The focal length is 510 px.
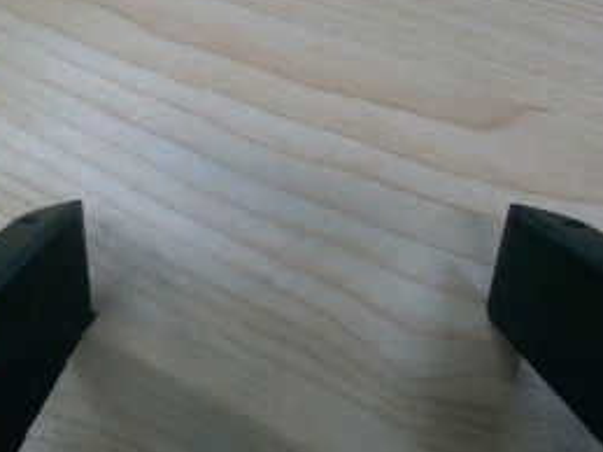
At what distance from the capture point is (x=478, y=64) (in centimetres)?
13.5

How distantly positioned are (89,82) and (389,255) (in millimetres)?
84

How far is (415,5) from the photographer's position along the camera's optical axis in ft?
0.470

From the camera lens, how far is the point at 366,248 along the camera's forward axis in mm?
109

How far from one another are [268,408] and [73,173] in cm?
6.7

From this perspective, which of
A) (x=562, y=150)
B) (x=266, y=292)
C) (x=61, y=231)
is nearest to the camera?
(x=61, y=231)

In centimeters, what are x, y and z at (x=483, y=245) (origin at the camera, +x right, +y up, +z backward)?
(3.8, -0.4, -11.2)

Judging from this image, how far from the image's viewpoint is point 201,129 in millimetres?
118

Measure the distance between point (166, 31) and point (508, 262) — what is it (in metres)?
0.101

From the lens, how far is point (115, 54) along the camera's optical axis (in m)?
0.126

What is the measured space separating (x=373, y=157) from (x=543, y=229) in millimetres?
46

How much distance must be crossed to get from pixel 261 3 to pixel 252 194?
0.061 metres

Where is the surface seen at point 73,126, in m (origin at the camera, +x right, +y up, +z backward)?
(-0.055, 0.024, -0.115)

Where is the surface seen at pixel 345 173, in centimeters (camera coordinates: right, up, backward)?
(1.0, 1.2, -11.7)

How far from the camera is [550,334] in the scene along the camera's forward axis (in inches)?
3.18

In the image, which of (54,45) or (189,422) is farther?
(54,45)

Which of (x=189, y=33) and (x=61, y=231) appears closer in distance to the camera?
(x=61, y=231)

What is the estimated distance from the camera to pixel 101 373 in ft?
0.303

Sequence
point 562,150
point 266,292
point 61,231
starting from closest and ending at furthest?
point 61,231
point 266,292
point 562,150

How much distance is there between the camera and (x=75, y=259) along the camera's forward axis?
0.080m

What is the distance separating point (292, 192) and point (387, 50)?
0.166 ft

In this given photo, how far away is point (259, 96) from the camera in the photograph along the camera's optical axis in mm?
124

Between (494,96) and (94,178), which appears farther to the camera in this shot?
(494,96)
